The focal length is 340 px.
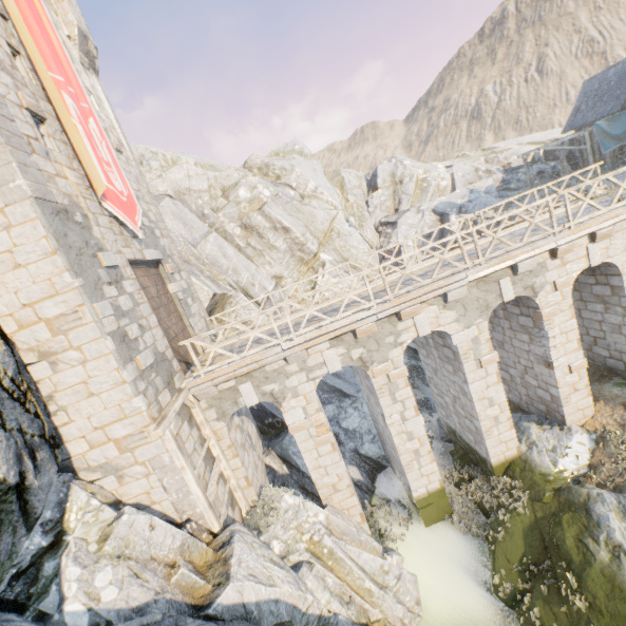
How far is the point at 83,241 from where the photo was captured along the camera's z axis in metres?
7.88

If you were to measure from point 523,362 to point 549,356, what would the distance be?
1640mm

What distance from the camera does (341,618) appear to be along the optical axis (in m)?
8.13

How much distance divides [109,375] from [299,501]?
661cm

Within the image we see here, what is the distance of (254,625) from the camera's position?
6472mm

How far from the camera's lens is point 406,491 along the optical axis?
13119mm

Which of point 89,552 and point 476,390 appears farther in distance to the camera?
point 476,390

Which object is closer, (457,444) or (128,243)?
(128,243)

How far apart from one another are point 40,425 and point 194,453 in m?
3.64

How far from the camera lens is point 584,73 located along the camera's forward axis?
2623 inches

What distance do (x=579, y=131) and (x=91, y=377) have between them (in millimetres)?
33161

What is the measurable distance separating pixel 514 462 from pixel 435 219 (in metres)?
21.0

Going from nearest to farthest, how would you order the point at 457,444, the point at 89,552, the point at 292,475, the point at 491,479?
the point at 89,552 → the point at 491,479 → the point at 292,475 → the point at 457,444

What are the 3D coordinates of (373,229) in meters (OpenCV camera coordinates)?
(5.27, -7.30, 29.88)

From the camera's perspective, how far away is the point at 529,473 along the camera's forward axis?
36.9ft

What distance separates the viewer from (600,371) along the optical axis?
1335 centimetres

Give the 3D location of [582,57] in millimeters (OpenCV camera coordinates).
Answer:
(53064, -50332, 68441)

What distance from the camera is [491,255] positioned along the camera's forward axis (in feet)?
34.0

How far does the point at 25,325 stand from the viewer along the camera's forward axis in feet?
22.9

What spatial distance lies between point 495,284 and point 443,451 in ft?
27.2

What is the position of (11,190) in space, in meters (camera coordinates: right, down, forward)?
(-5.86, -2.37, 6.57)

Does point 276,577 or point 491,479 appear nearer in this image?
point 276,577

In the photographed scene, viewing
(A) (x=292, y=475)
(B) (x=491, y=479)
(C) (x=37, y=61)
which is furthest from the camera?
(A) (x=292, y=475)
